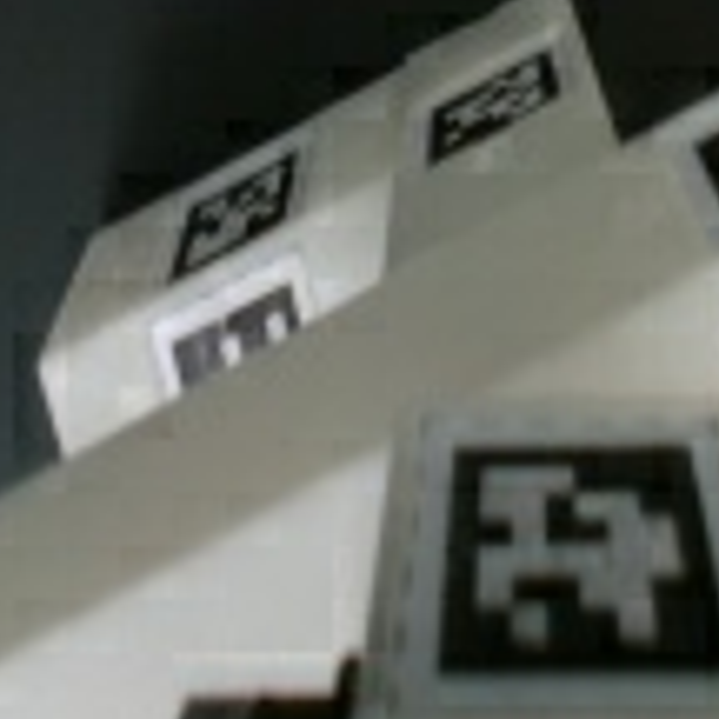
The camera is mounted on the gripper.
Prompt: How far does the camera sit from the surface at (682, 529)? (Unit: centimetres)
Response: about 8 cm

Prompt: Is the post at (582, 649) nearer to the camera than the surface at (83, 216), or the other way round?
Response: the post at (582, 649)

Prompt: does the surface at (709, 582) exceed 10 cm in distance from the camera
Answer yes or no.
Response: no

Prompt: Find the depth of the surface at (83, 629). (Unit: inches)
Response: about 4 in

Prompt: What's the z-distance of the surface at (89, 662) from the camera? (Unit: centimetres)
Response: about 11 cm

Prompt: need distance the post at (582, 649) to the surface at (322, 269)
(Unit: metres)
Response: about 0.11 m

